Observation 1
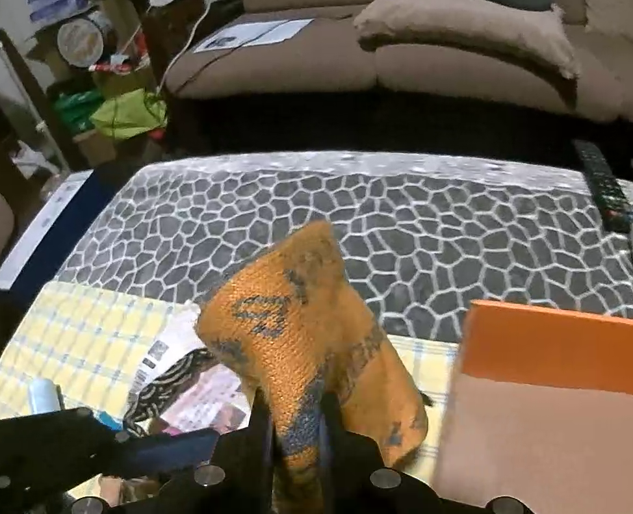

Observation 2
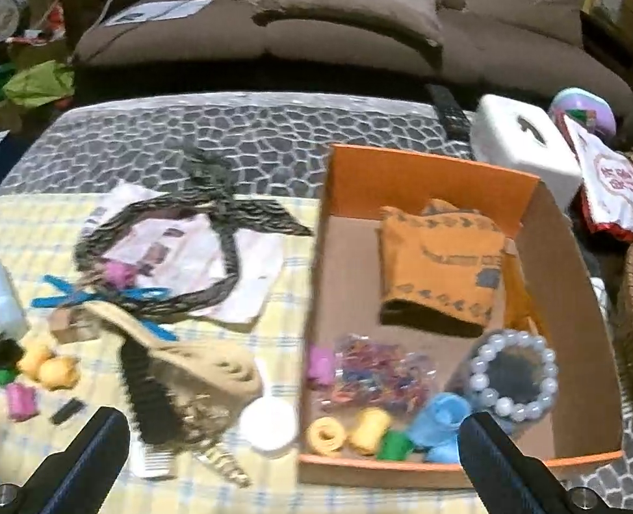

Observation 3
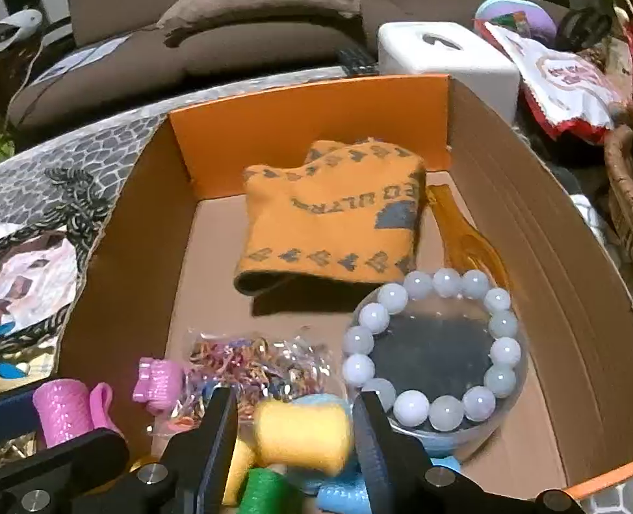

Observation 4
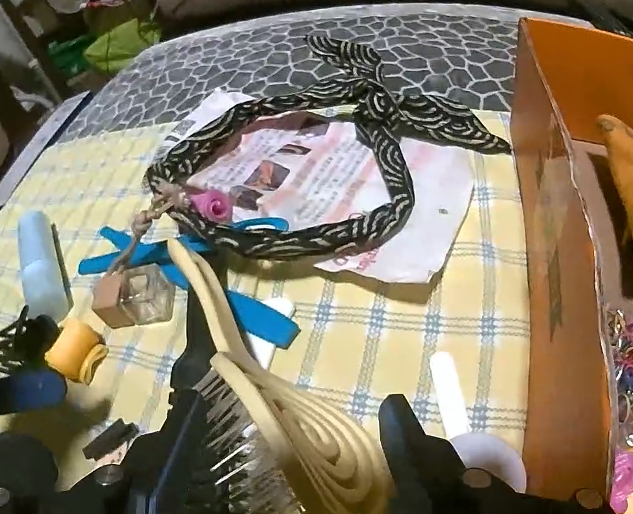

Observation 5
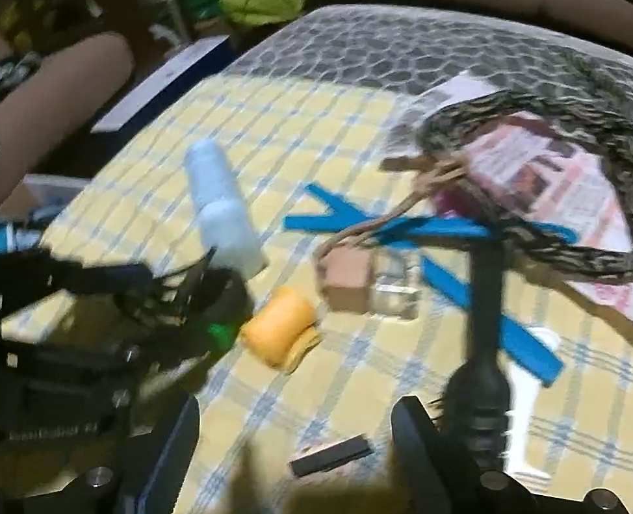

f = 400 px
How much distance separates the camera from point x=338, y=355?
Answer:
19.4 centimetres
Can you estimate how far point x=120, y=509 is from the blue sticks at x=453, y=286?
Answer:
18.3 centimetres
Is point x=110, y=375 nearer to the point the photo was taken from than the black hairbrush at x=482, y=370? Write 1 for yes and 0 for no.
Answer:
1
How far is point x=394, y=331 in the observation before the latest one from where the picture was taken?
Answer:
20.0 centimetres
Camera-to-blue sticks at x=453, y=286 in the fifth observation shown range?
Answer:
20.2 centimetres
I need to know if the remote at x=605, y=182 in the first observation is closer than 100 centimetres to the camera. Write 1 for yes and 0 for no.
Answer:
1
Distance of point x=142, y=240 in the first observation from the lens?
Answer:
50.0 centimetres
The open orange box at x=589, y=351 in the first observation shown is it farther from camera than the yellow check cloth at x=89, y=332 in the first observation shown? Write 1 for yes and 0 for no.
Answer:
0
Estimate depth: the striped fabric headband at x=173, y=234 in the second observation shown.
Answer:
41.8 centimetres
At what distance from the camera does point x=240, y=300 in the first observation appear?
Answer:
10.8 centimetres
